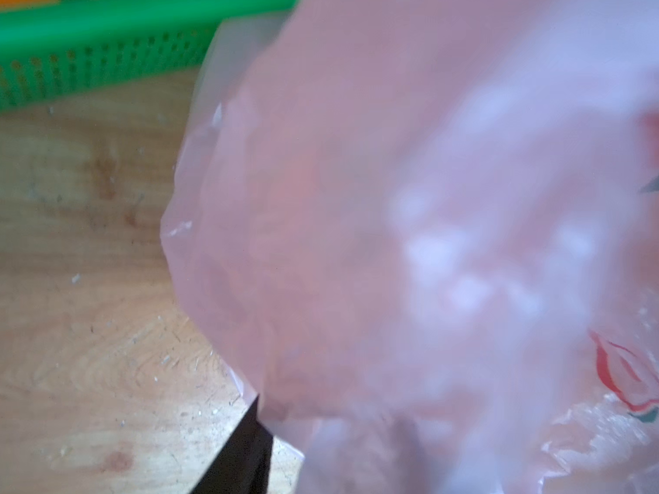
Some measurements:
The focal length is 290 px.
Find the depth of the point at (96, 122). Spell it out.

One hundred ninety-two millimetres

Find the distance between the point at (305, 481) and the camera. Spell it out.

Ninety-seven millimetres

At what distance from the camera does the point at (140, 245) appear? Spell it out.

One hundred ninety-seven millimetres

What's the range from the camera to the point at (140, 10)? Spell it out.

One hundred sixteen millimetres

What's the camera's distance to the point at (41, 119)? Spell it out.

One hundred eighty-three millimetres

